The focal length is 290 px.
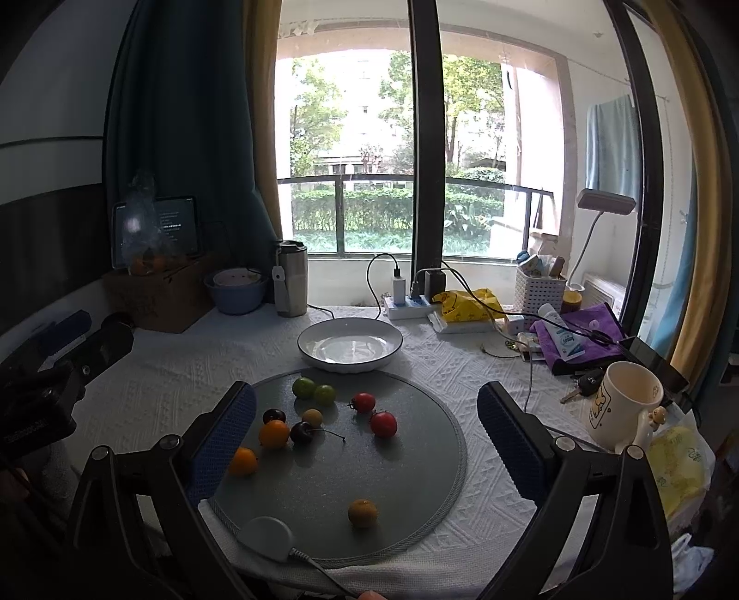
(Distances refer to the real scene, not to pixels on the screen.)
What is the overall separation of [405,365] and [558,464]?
40.1 centimetres

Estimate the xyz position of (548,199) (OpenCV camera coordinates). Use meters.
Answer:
(1.446, -0.812, 1.809)

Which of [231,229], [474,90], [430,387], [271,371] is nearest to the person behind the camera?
[430,387]

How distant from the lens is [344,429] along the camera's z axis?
0.318 meters

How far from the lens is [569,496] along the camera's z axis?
0.041m

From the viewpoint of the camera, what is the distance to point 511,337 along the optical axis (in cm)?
50.8

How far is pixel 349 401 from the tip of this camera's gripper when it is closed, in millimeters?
258

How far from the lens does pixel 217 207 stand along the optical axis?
64.6cm

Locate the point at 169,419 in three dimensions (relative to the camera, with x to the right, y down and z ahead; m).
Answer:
(-0.272, 0.164, 0.301)

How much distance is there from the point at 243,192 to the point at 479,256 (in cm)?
197.4

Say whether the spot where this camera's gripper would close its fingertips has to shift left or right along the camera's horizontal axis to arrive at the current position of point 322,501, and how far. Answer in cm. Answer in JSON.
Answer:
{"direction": "left", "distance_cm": 4.2}

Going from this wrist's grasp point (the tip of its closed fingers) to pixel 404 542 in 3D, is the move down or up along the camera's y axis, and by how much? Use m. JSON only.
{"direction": "down", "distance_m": 0.172}

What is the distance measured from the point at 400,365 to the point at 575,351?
309mm

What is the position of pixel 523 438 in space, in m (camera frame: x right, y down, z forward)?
(0.047, 0.041, 0.069)

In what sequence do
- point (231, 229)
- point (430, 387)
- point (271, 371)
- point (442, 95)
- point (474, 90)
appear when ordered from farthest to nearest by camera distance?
point (474, 90), point (231, 229), point (442, 95), point (271, 371), point (430, 387)

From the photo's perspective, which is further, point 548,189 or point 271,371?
point 548,189

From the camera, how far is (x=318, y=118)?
164.4 cm

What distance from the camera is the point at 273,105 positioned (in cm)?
49.8

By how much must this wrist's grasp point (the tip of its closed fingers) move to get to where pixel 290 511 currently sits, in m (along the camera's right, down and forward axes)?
(-0.072, 0.161, 0.078)

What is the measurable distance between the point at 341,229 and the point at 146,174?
1.641 m

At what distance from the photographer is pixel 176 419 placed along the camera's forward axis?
0.302m

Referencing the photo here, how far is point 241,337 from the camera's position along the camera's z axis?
526 mm

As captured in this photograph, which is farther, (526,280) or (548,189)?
(548,189)

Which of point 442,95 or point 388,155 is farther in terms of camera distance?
point 388,155

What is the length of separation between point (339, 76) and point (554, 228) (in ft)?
6.480

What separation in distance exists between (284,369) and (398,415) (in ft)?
0.667

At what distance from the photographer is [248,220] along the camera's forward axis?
58.2cm
